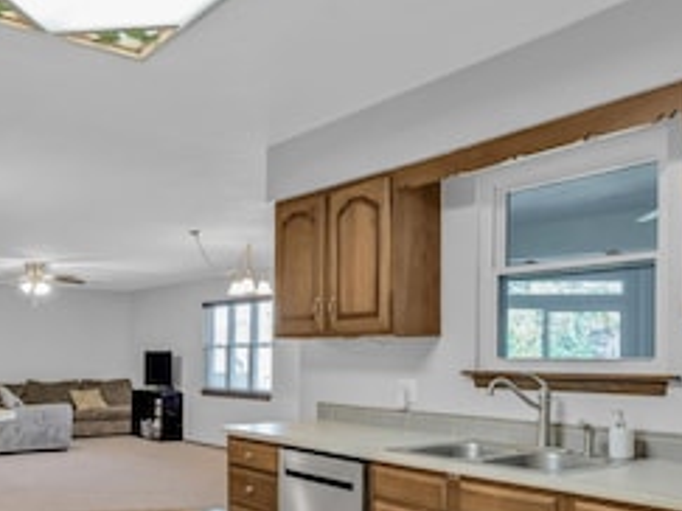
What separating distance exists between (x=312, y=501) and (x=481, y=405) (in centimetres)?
86

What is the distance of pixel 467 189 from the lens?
362 centimetres

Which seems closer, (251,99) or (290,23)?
(290,23)

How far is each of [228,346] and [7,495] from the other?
446 centimetres

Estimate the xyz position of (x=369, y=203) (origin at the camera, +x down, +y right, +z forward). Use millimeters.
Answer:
(-226, 128, 3737)

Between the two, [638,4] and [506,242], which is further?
[506,242]

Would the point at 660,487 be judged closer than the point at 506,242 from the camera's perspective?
Yes

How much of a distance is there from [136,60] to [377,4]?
1.05m

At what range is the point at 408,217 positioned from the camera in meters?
3.63

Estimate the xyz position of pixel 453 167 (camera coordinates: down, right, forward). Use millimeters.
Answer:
(-361, 479, 3424)

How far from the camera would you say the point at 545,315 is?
3275 mm

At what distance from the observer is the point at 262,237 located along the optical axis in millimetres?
7744

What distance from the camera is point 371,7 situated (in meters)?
2.79

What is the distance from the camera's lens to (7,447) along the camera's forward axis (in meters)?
9.15

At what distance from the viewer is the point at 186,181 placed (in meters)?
5.29

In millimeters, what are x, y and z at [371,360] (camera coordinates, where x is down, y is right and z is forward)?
(562, 156, 3965)

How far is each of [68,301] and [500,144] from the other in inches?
413

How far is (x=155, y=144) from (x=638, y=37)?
2.62 metres

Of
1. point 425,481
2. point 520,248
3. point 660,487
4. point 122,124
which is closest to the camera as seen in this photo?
point 660,487

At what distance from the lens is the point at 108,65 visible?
327 centimetres

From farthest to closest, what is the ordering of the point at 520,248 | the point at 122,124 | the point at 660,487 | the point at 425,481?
the point at 122,124 → the point at 520,248 → the point at 425,481 → the point at 660,487

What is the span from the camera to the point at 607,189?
311 centimetres

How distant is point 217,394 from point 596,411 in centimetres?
803
